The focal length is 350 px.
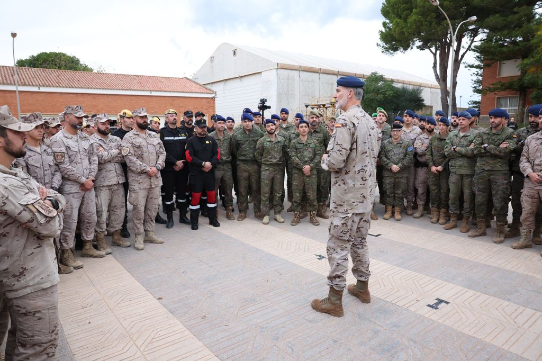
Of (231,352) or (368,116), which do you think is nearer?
(231,352)

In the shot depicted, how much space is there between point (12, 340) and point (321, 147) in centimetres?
573

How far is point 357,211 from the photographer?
11.2 feet

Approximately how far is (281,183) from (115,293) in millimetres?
3856

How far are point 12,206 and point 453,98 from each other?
23764 millimetres

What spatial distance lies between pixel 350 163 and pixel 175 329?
229 cm

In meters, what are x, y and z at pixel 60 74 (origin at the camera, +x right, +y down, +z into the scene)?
(-17.23, -8.67, 28.56)

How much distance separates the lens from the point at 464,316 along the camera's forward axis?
345cm

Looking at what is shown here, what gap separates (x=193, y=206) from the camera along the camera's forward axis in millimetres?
6527

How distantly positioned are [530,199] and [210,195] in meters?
5.22

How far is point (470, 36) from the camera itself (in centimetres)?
2259

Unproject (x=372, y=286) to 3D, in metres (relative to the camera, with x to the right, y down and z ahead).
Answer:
(1.20, 1.25, 4.13)

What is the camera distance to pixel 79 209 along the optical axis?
5020 mm

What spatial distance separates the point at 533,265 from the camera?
469 cm

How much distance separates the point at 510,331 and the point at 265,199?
454 centimetres

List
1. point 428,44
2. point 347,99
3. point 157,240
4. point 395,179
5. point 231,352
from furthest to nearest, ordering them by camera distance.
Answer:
point 428,44
point 395,179
point 157,240
point 347,99
point 231,352

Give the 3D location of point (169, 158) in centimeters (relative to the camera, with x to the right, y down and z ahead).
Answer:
(-190, -42, 657)

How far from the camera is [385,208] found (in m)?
7.37

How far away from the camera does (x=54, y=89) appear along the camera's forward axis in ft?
86.6

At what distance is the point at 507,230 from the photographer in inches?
246

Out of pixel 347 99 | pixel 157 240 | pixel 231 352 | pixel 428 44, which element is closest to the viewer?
pixel 231 352

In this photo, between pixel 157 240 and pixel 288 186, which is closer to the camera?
pixel 157 240

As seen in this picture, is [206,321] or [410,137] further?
[410,137]
